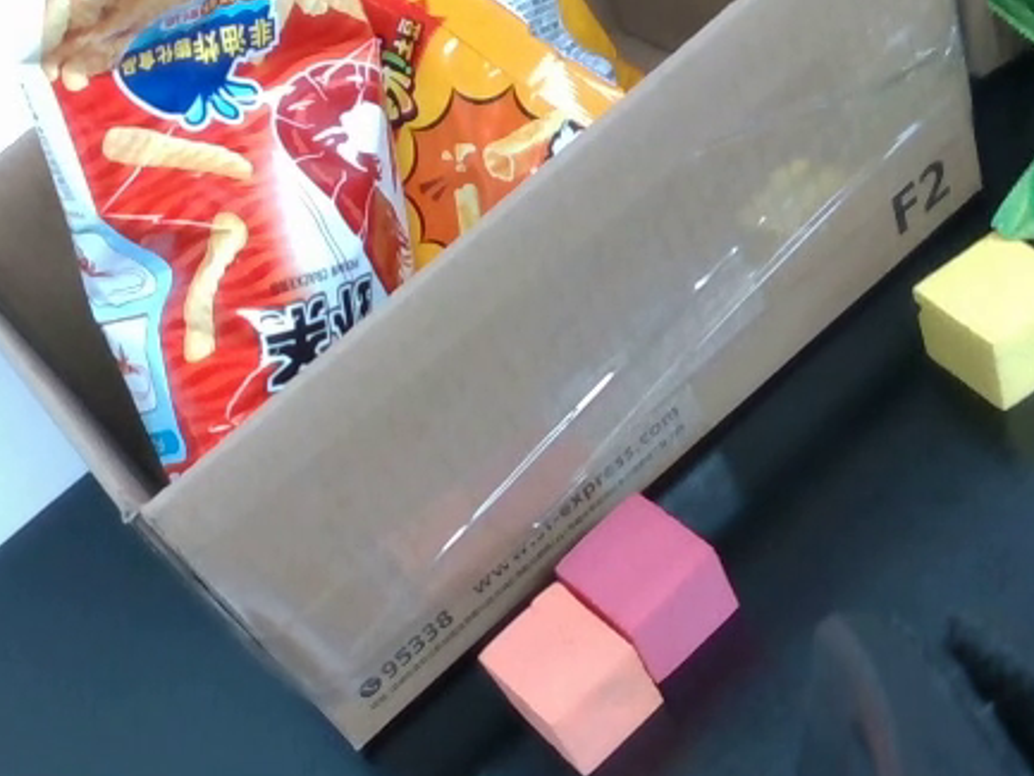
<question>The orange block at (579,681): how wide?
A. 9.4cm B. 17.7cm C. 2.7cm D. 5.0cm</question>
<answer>D</answer>
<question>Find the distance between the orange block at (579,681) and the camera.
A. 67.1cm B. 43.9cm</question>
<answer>B</answer>
